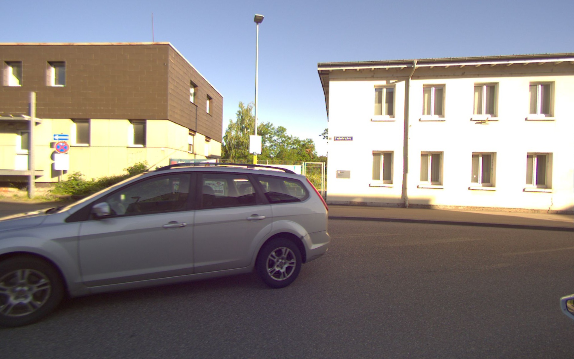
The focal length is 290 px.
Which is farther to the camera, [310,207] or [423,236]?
[423,236]

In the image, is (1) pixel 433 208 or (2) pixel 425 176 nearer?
(1) pixel 433 208

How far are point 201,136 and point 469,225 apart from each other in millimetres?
16402

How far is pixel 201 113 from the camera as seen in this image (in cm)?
1976

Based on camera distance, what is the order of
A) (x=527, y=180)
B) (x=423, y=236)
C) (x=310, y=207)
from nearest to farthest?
(x=310, y=207), (x=423, y=236), (x=527, y=180)

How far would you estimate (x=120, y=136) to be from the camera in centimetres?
1483

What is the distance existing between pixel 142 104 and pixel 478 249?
593 inches

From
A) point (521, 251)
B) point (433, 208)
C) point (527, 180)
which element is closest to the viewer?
point (521, 251)

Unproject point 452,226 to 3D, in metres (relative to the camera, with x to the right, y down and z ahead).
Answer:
(5.06, 1.32, 9.13)

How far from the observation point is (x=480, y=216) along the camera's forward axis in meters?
10.7

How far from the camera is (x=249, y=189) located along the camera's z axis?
3.82m

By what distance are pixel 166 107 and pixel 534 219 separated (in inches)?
636

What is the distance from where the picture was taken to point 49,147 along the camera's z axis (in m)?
14.9

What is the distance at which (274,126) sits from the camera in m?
47.9

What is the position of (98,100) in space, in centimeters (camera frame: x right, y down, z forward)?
(-958, -394, 1479)

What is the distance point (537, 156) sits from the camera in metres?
13.4

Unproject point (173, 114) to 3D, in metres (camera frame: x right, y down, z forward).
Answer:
(-6.08, -3.40, 15.52)

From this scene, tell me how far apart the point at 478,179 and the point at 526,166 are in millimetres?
2188

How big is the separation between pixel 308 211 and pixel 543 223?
9737mm

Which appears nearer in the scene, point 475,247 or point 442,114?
point 475,247

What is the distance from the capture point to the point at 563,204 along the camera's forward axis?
12891 mm

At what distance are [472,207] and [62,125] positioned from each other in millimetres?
20225

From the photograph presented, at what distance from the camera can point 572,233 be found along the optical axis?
330 inches
